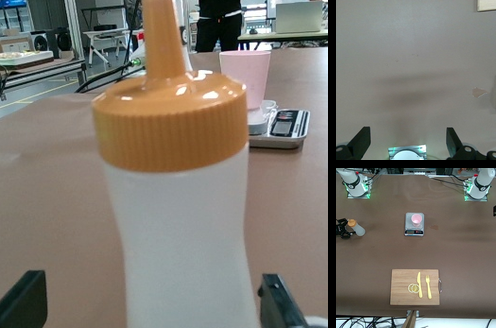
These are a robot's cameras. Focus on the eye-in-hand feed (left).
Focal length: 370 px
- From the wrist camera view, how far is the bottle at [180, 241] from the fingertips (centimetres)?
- 5.5 centimetres, roughly.
